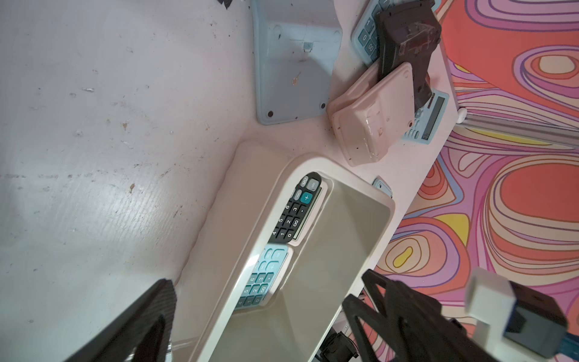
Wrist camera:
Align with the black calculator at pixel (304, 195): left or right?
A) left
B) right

B

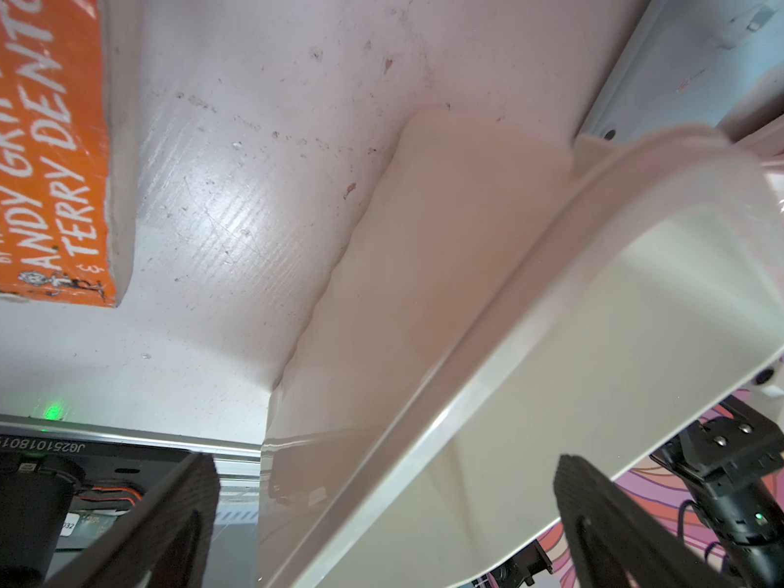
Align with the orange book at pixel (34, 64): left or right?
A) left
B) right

A

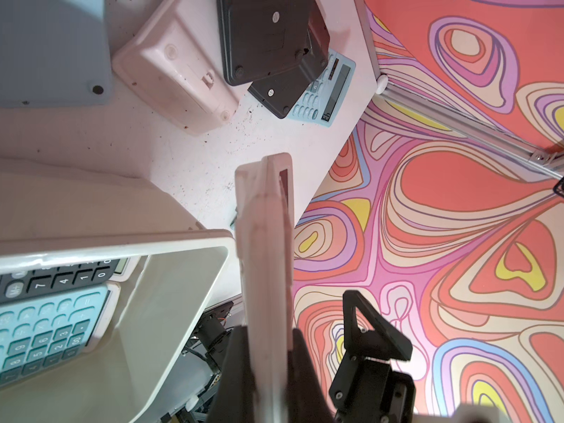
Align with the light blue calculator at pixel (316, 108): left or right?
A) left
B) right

B

